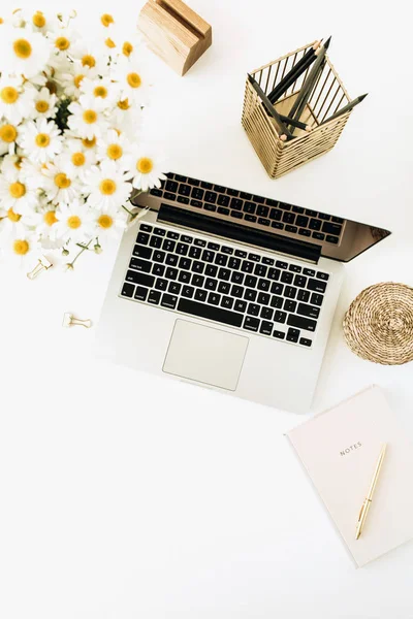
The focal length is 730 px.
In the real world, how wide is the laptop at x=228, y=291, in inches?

Roughly 11.0 inches.

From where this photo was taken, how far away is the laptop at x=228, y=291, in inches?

38.6 inches or so.

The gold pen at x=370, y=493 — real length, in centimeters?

Roughly 13.6 centimeters at its longest.

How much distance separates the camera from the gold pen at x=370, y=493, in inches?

About 39.4 inches from the camera.

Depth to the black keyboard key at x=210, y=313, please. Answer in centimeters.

About 98.7 centimeters from the camera.

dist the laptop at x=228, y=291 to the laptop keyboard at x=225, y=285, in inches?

The distance is about 0.4 inches.

